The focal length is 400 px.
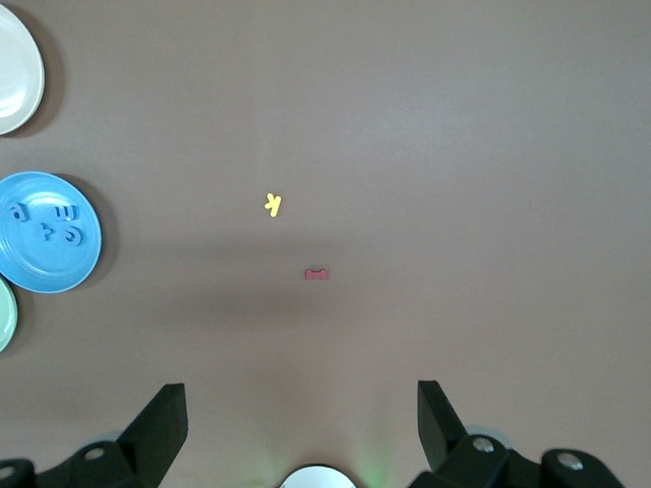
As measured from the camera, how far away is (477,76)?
0.579 meters

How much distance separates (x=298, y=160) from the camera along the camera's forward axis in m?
0.613

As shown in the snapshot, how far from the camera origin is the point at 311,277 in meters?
0.647

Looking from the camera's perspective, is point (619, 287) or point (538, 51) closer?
point (538, 51)

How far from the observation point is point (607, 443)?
681 millimetres

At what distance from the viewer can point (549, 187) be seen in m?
0.604

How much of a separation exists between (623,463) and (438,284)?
0.467 meters

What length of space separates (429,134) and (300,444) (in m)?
0.577

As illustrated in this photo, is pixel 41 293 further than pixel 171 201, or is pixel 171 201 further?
pixel 41 293

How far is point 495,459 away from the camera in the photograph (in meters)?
0.098

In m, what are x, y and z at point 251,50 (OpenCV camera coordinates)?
(-0.114, -0.293, 0.586)

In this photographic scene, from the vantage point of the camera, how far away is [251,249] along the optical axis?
64.3 cm

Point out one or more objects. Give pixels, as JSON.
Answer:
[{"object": "green plate", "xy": [3, 315]}]

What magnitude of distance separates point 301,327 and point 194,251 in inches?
8.58

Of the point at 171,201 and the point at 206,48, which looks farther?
the point at 171,201

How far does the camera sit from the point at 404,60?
1.901 feet

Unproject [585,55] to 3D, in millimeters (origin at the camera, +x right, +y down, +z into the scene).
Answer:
(375, -277, 567)

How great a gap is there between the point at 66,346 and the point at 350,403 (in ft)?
1.680
